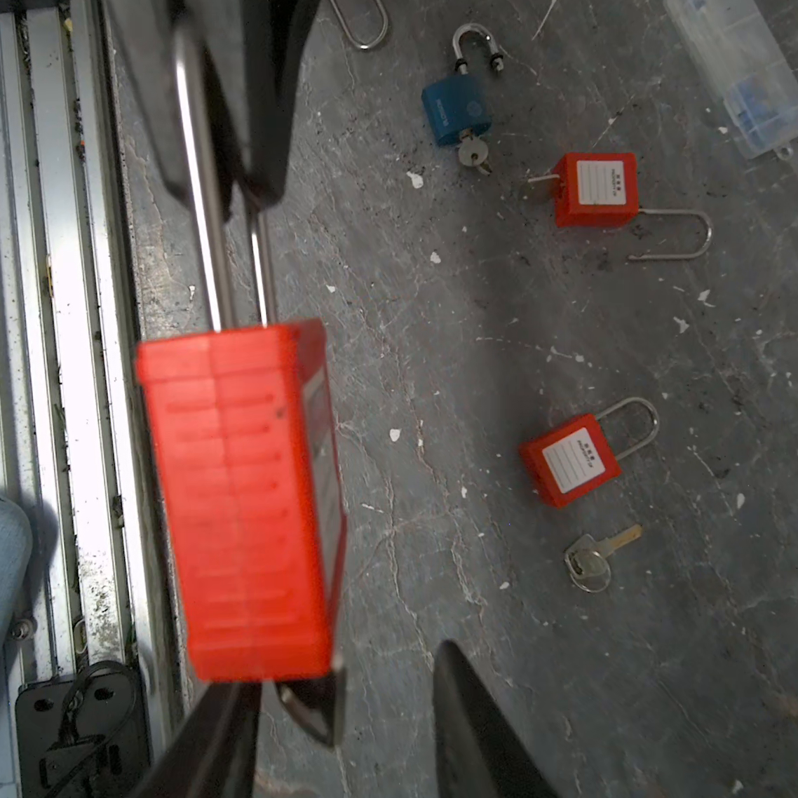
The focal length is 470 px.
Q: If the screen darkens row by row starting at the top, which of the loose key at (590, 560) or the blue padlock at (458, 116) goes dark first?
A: the blue padlock
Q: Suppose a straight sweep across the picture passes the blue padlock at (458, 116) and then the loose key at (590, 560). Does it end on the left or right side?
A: right
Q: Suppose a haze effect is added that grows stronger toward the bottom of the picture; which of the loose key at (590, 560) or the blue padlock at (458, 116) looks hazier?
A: the loose key
